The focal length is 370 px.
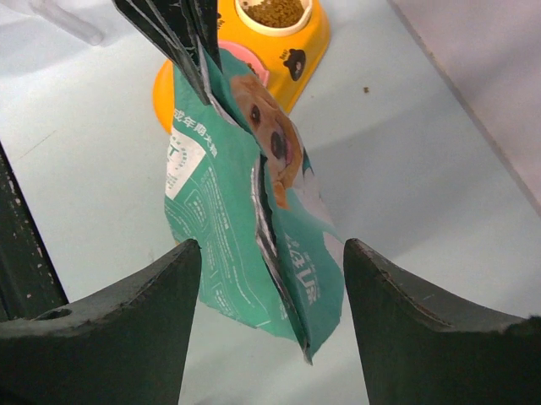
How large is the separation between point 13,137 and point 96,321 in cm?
56.8

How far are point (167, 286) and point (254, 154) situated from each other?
0.09m

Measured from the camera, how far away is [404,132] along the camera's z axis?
0.62m

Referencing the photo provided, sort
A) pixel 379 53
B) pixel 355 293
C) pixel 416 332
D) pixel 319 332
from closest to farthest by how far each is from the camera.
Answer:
1. pixel 416 332
2. pixel 355 293
3. pixel 319 332
4. pixel 379 53

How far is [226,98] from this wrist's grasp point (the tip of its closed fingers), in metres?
0.10

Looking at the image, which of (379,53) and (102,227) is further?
(379,53)

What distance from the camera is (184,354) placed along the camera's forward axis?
0.407 ft

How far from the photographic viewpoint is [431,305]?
79 mm

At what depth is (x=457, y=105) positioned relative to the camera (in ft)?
2.15

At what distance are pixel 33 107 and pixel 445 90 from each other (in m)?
0.68

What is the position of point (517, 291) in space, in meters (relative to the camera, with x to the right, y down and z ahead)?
(0.392, 0.142, 0.569)

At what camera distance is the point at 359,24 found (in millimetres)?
672

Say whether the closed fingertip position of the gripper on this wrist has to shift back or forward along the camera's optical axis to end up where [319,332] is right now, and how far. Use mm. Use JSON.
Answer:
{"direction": "forward", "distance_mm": 70}

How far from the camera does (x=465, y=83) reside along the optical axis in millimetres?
653

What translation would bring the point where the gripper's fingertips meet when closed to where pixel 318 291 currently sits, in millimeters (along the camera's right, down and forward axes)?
(30, 38, 78)

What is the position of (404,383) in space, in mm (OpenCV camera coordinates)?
(30, 41, 81)

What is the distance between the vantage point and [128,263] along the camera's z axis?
493 millimetres

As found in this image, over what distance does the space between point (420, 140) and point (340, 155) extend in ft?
0.50

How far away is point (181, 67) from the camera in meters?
0.22

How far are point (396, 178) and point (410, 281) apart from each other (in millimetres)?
526

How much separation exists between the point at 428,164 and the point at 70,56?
0.60 meters

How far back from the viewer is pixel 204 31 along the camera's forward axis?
7.53 inches

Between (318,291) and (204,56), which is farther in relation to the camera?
(318,291)

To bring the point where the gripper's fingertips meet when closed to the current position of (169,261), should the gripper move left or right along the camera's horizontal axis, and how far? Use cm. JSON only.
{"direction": "left", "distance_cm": 3.3}

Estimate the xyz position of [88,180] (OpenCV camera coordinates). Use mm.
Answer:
(-259, -32, 516)

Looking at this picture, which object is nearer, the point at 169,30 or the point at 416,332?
the point at 416,332

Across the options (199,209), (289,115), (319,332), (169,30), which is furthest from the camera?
(289,115)
